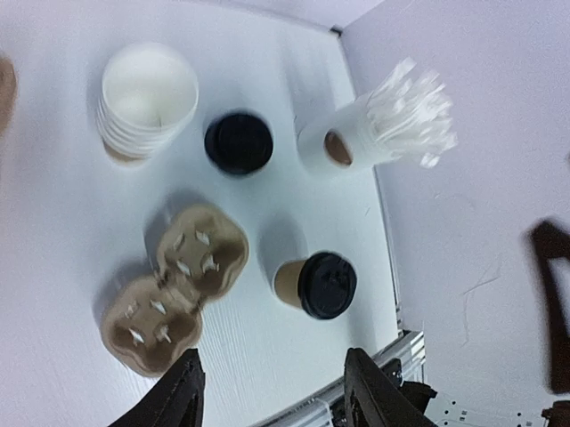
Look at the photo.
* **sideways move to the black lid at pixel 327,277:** right by 62 millimeters
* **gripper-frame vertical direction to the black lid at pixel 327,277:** down
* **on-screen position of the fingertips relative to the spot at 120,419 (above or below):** above
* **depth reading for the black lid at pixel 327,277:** 363 millimeters
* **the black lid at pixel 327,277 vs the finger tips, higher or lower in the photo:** higher
